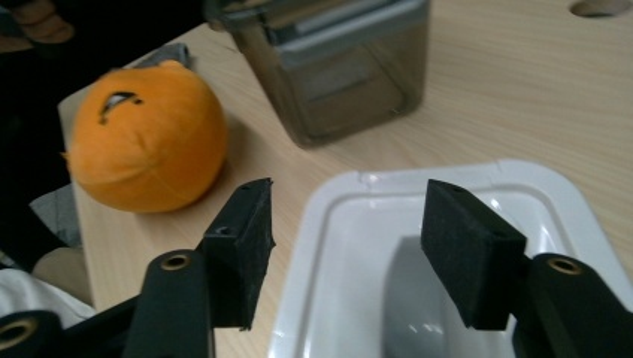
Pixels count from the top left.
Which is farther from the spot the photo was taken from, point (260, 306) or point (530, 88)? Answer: It would be point (530, 88).
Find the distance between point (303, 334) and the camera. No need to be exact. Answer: I'd say 17 cm.
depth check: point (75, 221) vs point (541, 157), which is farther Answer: Point (75, 221) is the farther one.
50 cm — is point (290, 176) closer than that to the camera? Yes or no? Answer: yes
